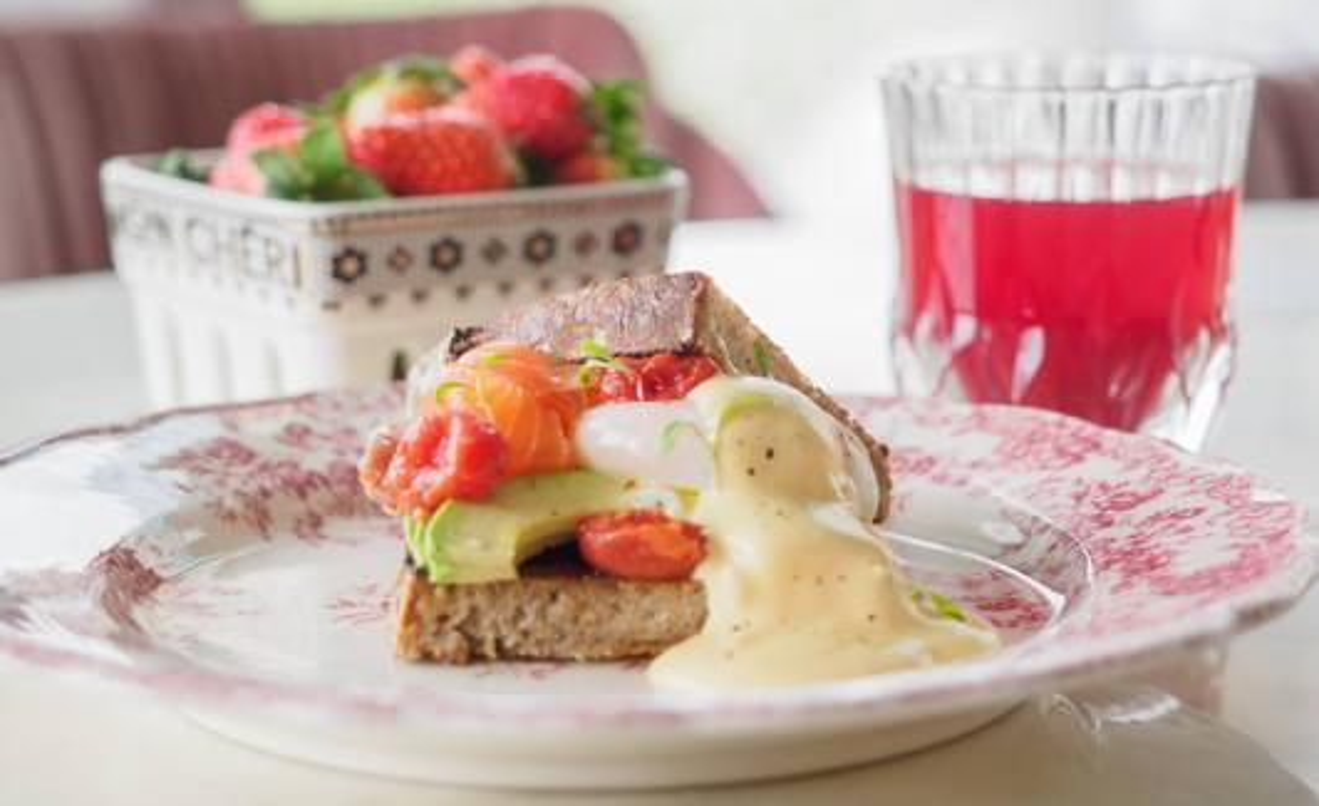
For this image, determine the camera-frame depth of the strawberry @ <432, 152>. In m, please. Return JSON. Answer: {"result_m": 0.753}
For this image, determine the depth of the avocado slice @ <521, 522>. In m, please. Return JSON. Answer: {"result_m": 0.546}
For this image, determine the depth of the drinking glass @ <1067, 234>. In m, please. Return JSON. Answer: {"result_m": 0.690}
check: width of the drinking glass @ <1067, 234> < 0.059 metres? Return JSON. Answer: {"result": false}
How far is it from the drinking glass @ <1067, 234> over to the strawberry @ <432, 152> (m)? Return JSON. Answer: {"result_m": 0.164}
